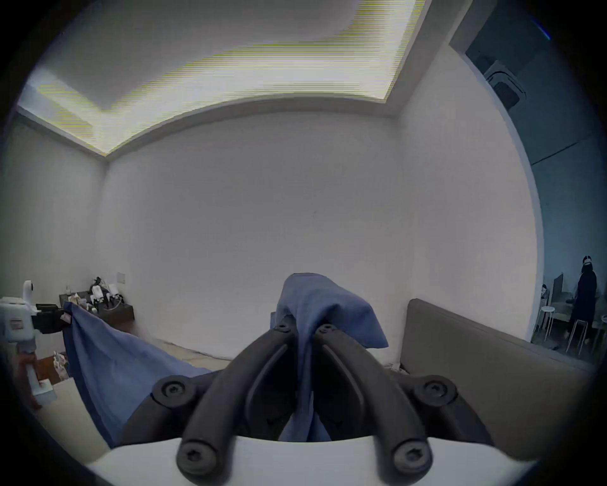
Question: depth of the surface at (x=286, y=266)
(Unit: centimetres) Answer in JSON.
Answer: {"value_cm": 107.5}

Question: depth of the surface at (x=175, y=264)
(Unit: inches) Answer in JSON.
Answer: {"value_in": 43.3}

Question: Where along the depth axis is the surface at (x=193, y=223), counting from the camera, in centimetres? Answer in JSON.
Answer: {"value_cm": 111.2}

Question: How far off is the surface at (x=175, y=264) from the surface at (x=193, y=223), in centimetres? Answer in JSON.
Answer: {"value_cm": 33.9}

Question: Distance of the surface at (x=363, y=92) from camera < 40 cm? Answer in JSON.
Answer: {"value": false}

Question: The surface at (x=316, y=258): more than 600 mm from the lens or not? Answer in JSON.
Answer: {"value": true}

